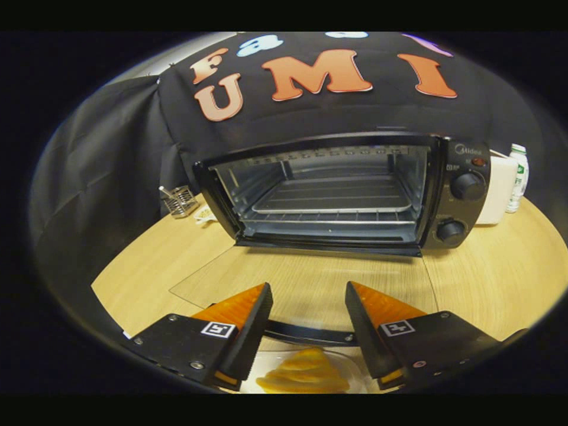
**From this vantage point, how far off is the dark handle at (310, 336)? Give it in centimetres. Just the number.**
16.0

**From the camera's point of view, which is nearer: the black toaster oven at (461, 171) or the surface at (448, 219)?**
black toaster oven at (461, 171)

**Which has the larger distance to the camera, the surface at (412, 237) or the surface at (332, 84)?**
surface at (332, 84)

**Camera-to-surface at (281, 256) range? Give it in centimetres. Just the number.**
31.0

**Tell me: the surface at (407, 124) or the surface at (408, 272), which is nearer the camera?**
surface at (408, 272)

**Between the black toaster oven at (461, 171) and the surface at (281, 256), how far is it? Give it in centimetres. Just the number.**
28.2

